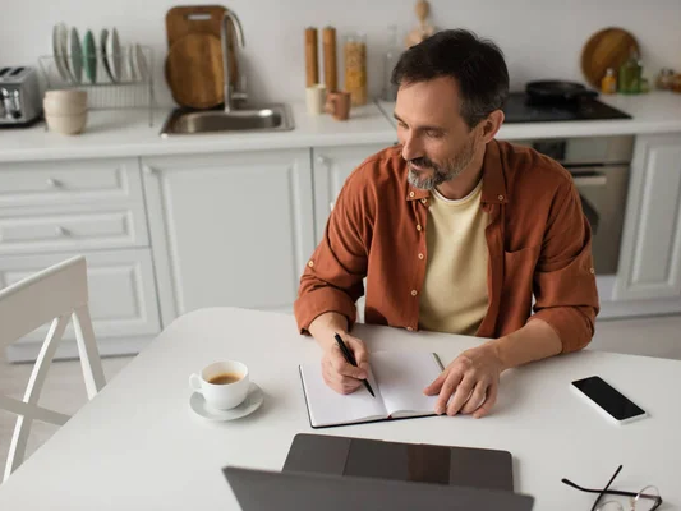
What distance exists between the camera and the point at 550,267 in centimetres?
148

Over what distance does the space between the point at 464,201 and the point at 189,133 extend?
137 centimetres

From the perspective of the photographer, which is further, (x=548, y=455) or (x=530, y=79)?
(x=530, y=79)

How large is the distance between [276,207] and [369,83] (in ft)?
2.62

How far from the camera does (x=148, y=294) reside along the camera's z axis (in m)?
2.74

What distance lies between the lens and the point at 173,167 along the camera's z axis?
101 inches

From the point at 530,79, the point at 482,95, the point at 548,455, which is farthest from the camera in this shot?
the point at 530,79

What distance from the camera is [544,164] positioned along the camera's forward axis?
1510 millimetres

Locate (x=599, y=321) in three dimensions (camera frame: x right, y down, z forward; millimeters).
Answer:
(1100, 279, 3042)

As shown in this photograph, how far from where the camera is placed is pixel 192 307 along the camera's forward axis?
9.19ft

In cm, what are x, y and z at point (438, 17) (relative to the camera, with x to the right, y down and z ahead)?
(41, -100, 302)

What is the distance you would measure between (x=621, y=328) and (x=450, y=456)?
2166mm

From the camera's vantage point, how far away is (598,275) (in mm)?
2885

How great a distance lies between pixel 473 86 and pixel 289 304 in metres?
1.63

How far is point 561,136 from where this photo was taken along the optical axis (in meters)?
2.62

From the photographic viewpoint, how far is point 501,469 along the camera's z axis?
1028mm

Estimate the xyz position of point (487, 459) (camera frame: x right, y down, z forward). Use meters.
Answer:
(0.21, 0.30, 1.05)

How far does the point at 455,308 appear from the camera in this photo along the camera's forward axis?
5.18ft

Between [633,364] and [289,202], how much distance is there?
159cm

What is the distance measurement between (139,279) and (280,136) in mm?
762

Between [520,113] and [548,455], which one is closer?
[548,455]

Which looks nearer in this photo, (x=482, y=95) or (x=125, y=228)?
(x=482, y=95)

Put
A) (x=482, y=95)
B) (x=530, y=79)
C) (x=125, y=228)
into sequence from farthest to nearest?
(x=530, y=79) > (x=125, y=228) > (x=482, y=95)
